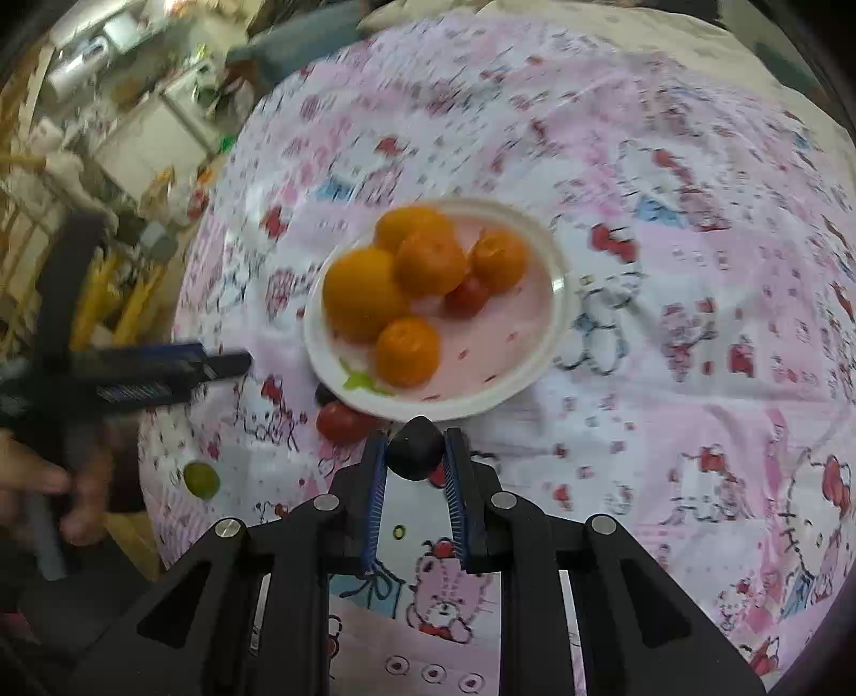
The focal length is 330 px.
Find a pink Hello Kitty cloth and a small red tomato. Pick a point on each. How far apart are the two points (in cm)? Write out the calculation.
Pink Hello Kitty cloth: pixel (690, 409), depth ≈ 16.1 cm
Small red tomato: pixel (471, 295), depth ≈ 21.9 cm
Offset across the image ≈ 16.5 cm
Depth offset = 21.9 - 16.1 = 5.8 cm
Straight-line distance = sqrt(offset across the image^2 + depth offset^2) = sqrt(16.5^2 + 5.8^2) = 17.5 cm
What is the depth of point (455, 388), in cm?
20.5
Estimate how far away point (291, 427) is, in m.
0.234
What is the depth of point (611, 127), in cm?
26.8
